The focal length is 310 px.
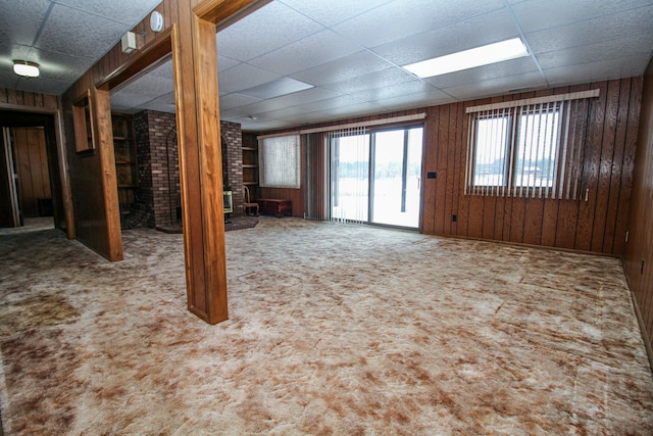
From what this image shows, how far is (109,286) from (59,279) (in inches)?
29.1

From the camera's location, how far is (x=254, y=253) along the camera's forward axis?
448 centimetres

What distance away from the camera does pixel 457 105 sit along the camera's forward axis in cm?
539

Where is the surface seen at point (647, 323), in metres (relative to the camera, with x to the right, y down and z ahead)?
(2.19, 0.72, 2.12)

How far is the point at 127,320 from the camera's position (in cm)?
241

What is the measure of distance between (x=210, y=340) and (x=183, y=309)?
0.62m

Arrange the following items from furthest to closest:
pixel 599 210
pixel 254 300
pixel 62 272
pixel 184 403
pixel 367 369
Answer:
pixel 599 210, pixel 62 272, pixel 254 300, pixel 367 369, pixel 184 403

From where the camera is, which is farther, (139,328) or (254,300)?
(254,300)

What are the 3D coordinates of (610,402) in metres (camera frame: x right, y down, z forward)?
(1.41, 0.92, 1.55)

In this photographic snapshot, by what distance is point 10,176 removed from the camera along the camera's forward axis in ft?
22.0

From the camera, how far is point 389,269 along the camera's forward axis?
3729mm

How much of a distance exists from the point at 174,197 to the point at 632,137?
7.61m

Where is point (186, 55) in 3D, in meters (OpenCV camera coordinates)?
(-1.01, -1.17, 2.24)

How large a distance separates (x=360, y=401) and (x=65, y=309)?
8.46 feet

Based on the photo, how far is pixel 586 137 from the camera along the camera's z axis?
4262 millimetres

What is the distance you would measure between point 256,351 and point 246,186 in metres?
7.59

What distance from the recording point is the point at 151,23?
2.48m

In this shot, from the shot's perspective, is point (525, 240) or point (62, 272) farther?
point (525, 240)

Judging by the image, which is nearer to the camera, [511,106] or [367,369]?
[367,369]

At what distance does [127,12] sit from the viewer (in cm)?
255

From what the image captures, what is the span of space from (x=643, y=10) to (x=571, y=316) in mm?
2414

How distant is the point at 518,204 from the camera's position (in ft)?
16.1

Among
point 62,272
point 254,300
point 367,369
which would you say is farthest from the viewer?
point 62,272
